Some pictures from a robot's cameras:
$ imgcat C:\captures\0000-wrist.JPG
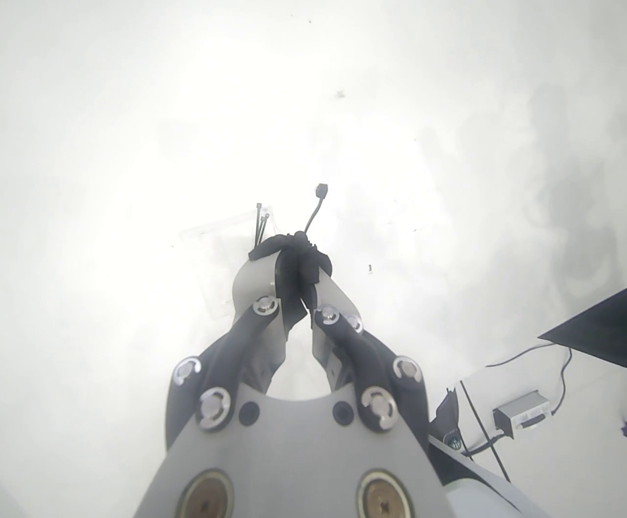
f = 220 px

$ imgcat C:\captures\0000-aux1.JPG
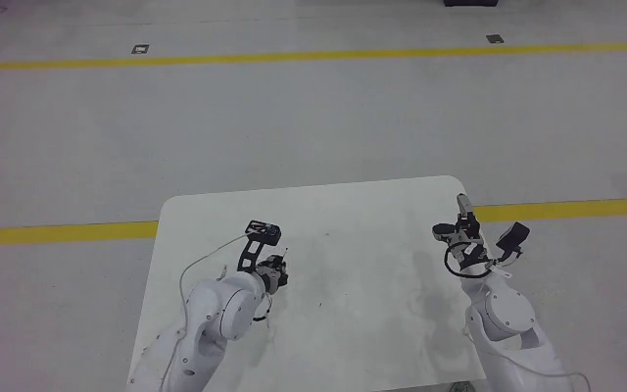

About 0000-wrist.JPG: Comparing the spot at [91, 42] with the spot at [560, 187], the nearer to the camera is the spot at [91, 42].
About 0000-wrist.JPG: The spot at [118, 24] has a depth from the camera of 21.9 centimeters.
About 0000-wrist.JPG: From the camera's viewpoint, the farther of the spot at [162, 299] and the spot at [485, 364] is the spot at [485, 364].
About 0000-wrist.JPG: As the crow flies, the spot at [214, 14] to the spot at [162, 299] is 31.1 centimeters.
